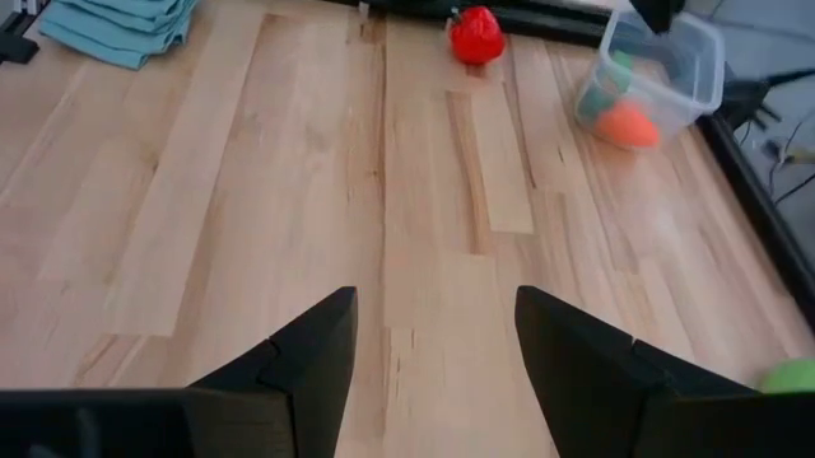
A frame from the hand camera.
If someone pokes the right side of the light green ball at (791, 379) from the camera's perspective, does it slide farther or closer with respect to the orange ball at (624, 125)?
A) farther
B) closer
Answer:
B)
Suppose you trimmed away the right half of the picture. Would most of the orange ball at (624, 125) remain?
A) no
B) yes
Answer:
A)
Which way should the wrist camera pan, left or right, to push the light green ball at (791, 379) out of the image soonest?
A) left
B) right
Answer:
A)
